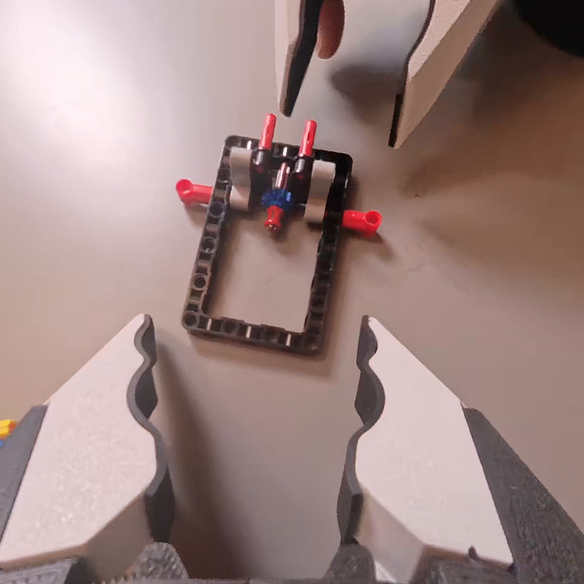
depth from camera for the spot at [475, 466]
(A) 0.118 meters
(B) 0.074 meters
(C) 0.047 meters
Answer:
B
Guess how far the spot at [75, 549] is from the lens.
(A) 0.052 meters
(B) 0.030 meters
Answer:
A
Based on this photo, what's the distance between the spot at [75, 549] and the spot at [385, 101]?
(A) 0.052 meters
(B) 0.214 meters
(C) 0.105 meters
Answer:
B
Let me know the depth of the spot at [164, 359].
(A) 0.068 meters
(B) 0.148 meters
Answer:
B
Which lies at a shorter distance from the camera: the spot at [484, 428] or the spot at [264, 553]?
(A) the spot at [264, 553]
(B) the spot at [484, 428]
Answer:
B
